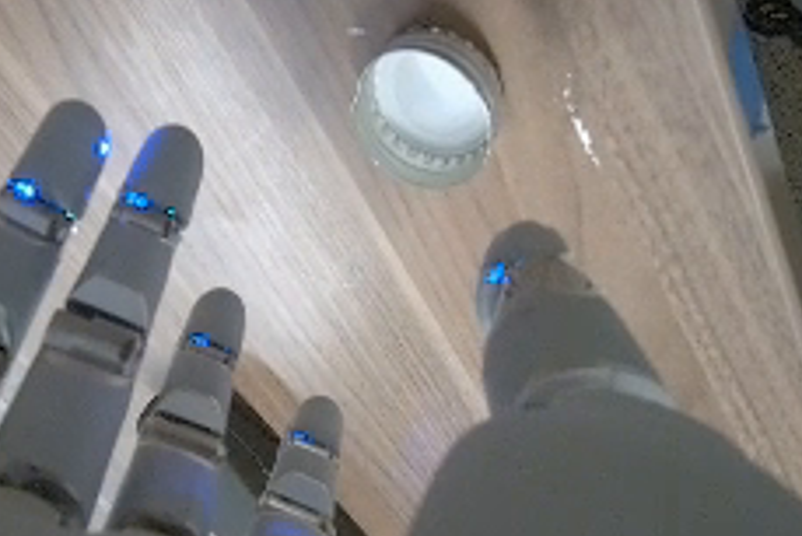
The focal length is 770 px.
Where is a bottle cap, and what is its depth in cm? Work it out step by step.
Pixel: (429, 96)
Endpoints: (355, 106), (495, 106)
Size in the image = 495 - 355 = 140 px
True size ~ 3.7 cm
Depth = focal length * true size / size in the image = 770 * 3.7 / 140 = 20.4 cm
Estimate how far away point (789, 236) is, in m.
0.20
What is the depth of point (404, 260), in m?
0.26
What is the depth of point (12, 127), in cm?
30.8
